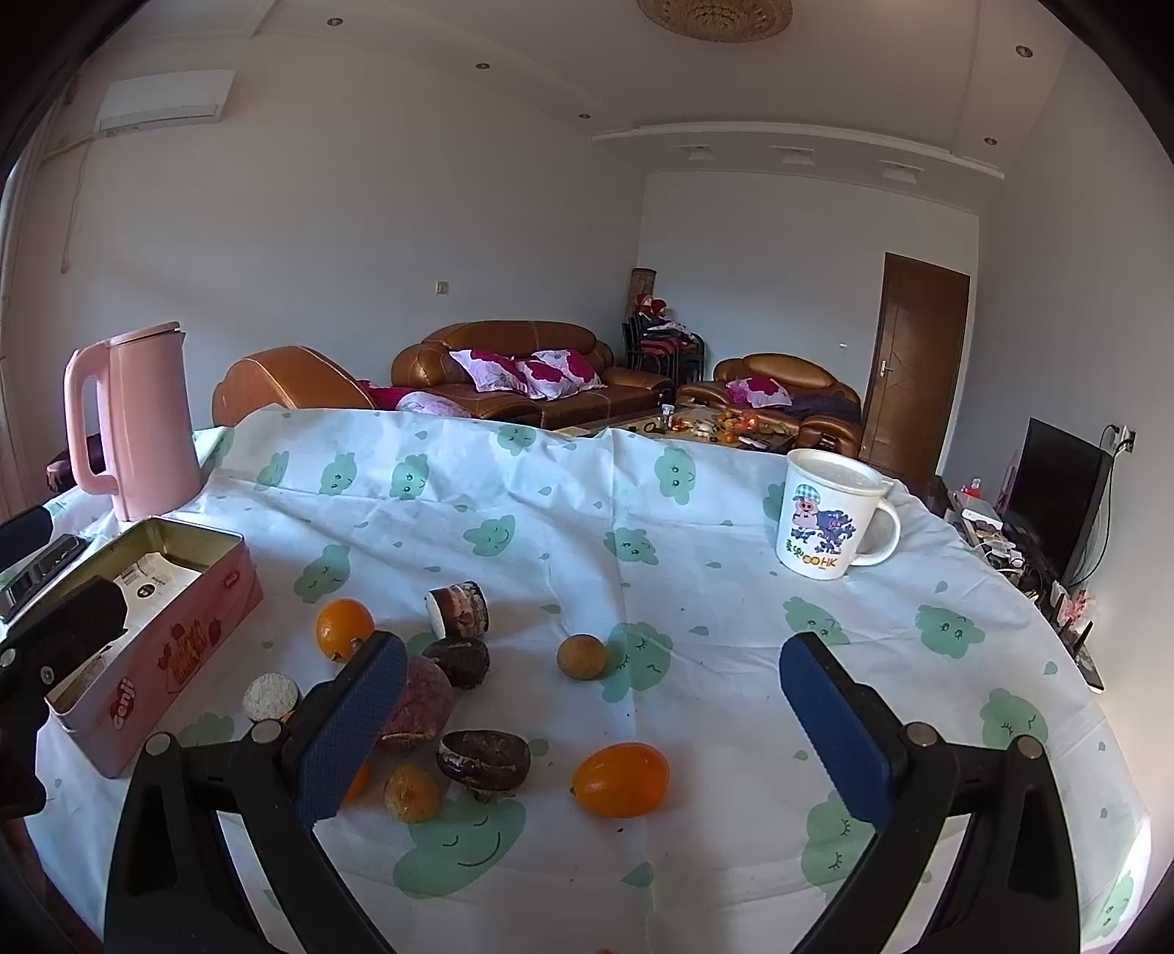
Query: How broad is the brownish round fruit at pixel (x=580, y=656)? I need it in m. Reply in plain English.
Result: The real-world width of the brownish round fruit at pixel (x=580, y=656) is close to 0.028 metres.
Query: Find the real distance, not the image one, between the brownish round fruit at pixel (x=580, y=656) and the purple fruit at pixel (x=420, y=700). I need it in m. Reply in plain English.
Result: The estimated distance from the purple fruit at pixel (x=420, y=700) to the brownish round fruit at pixel (x=580, y=656) is 0.098 metres.
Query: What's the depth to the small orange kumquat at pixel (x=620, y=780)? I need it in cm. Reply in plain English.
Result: From the viewpoint of this photo, the small orange kumquat at pixel (x=620, y=780) is 15.7 centimetres away.
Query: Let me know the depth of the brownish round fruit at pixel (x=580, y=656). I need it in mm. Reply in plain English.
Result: The range from the camera to the brownish round fruit at pixel (x=580, y=656) is 240 millimetres.
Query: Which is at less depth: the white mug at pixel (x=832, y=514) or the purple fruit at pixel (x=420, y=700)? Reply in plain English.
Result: Of the white mug at pixel (x=832, y=514) and the purple fruit at pixel (x=420, y=700), nearest the camera position is the purple fruit.
